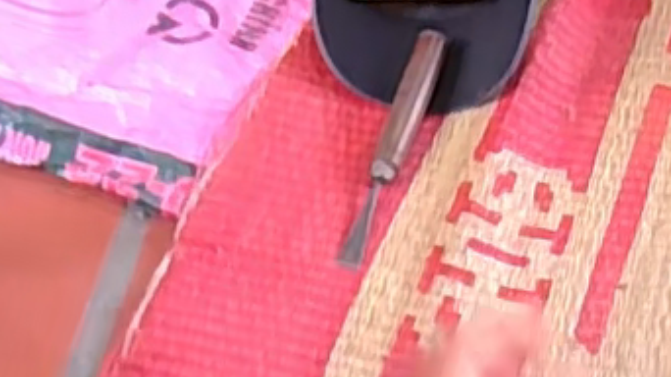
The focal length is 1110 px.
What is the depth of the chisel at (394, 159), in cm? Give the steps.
Endpoints: (436, 32), (349, 266)
True span ~ 16.2 cm
Span in pixels = sqrt((436 - 349)**2 + (266 - 32)**2) = 250 px
Depth = focal length * true span / span in pixels = 1110 * 16.2 / 250 = 71.9 cm
